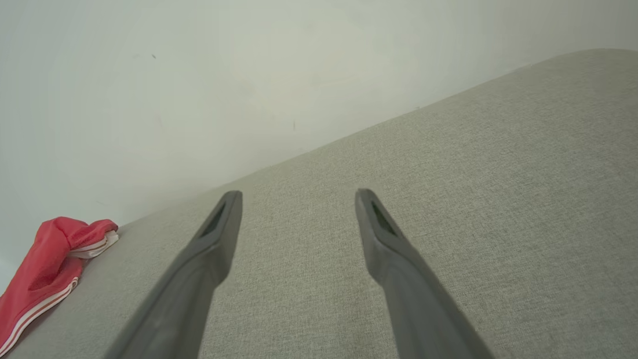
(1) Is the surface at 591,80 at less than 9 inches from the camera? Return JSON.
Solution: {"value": false}
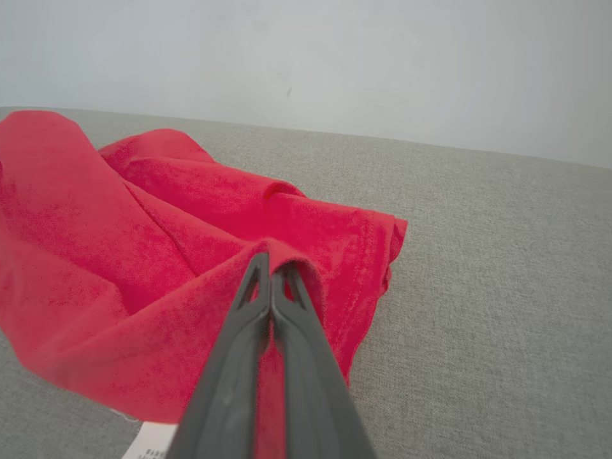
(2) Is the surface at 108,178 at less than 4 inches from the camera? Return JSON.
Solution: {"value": false}
